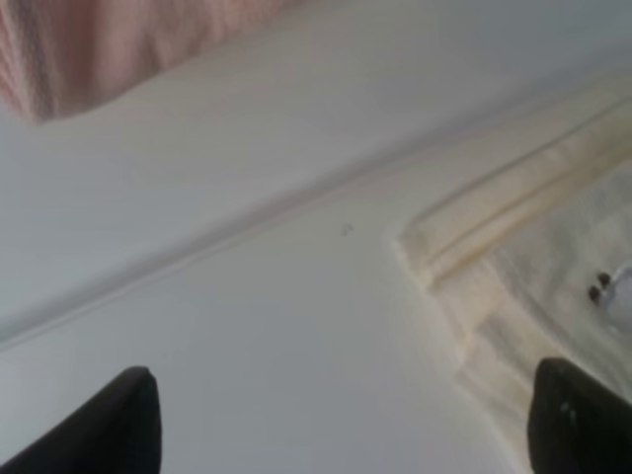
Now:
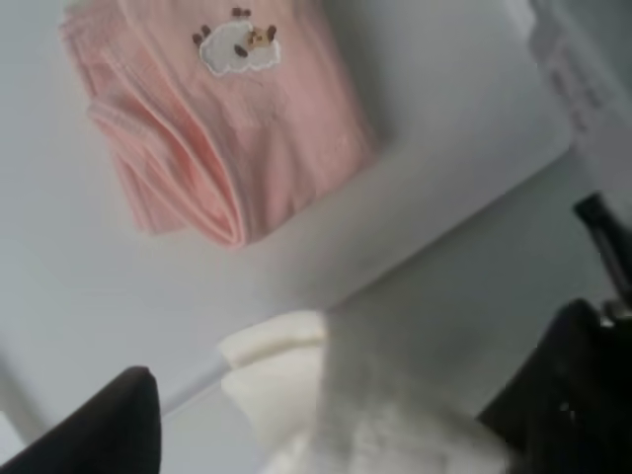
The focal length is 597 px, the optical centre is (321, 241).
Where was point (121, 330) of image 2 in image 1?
out of view
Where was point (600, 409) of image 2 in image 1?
on the gripper
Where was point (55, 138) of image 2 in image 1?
out of view
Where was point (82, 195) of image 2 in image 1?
out of view
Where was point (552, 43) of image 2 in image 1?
out of view
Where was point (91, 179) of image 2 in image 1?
out of view
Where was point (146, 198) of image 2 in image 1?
out of view
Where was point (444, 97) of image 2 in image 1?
out of view
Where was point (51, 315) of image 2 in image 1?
out of view
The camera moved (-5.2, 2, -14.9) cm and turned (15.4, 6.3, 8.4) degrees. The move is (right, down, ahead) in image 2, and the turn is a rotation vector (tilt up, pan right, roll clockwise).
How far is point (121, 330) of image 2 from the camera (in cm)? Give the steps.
In image 1: out of view, so can't triangulate
Estimated depth ≈ 32.0 cm
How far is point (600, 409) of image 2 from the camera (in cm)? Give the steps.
In image 1: it moves with the camera, so can't triangulate
Estimated depth ≈ 9.7 cm
